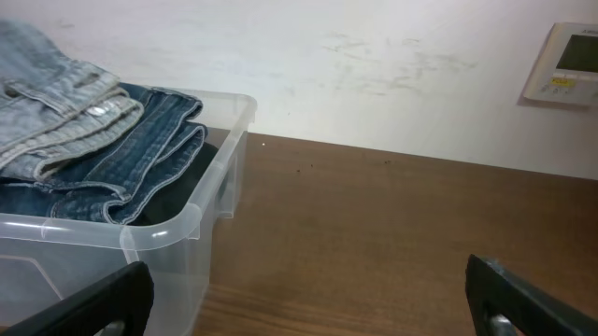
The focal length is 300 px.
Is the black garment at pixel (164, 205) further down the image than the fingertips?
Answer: no
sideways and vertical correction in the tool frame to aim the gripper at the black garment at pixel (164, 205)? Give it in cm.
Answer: left by 11.1; down by 6.4
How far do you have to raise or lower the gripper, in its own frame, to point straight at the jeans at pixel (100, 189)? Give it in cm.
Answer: down by 3.8
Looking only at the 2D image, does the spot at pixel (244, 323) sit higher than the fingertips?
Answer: no
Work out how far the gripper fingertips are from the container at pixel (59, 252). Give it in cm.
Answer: 16.8
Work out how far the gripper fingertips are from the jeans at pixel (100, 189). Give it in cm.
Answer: 19.6
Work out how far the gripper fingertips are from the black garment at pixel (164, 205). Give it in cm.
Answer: 19.3
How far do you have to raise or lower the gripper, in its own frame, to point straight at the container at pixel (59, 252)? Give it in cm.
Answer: down by 5.2
